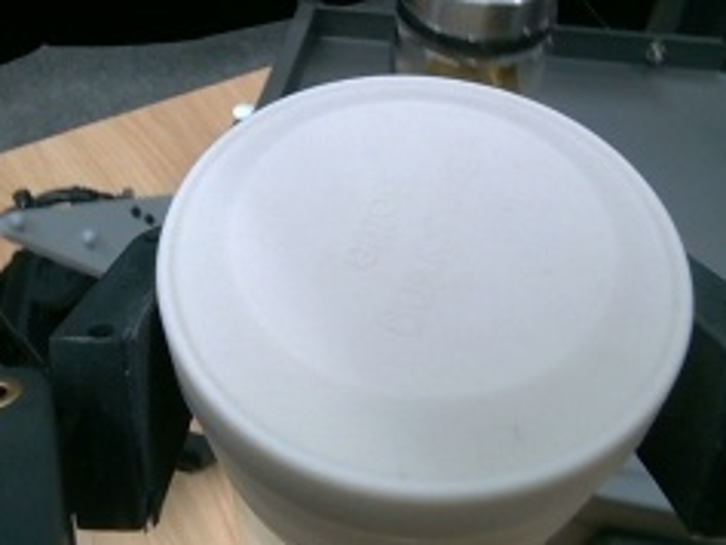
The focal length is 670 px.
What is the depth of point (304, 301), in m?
0.066
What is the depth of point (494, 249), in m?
0.070
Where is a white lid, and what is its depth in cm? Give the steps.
Position in the image: (427, 286)
Endpoints: (160, 289), (690, 289)
Apparent span = 690 - 160 = 530 px
True span ≈ 5.4 cm
Distance = focal length · true span / apparent span = 670 · 5.4 / 530 = 6.8 cm
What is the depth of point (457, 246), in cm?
7.1
